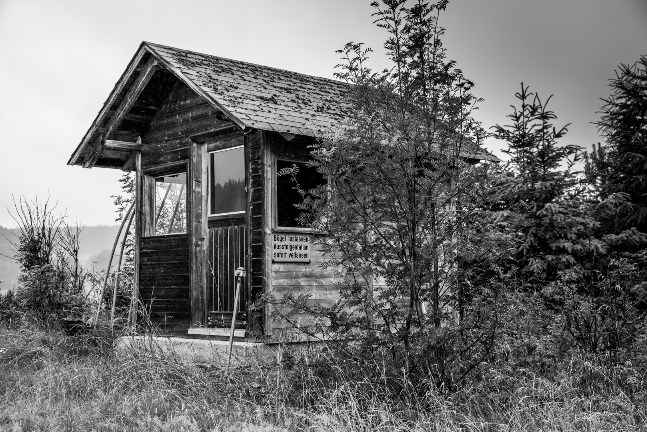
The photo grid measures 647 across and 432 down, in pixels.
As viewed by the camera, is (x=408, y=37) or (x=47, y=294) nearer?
(x=408, y=37)

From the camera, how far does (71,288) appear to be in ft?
44.1

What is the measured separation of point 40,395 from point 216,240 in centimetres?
361

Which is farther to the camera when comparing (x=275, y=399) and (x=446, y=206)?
(x=446, y=206)

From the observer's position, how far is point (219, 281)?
9.82 meters

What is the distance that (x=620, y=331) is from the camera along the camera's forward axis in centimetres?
731

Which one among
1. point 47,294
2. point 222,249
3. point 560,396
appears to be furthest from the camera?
point 47,294

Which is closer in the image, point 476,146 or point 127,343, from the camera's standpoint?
point 476,146

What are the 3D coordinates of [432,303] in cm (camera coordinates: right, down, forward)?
(107, 86, 599)

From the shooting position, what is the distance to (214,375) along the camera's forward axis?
7.32 meters

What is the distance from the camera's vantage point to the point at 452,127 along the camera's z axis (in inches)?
240

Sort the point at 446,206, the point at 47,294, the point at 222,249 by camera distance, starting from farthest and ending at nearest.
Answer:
the point at 47,294 → the point at 222,249 → the point at 446,206

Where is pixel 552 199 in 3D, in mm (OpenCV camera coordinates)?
(4217, -306, 11172)

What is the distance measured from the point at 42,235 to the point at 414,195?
35.7ft

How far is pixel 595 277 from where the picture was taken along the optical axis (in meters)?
11.1

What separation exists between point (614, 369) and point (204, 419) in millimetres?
4486

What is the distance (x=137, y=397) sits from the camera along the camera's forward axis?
6590 millimetres

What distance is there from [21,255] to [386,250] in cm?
1101

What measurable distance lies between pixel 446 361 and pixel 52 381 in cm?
472

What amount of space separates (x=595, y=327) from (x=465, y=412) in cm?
236

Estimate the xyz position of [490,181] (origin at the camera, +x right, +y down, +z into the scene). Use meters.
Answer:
(1.65, -0.34, 5.96)

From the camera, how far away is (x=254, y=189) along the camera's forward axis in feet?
29.9

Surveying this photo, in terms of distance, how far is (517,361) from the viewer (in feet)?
22.2
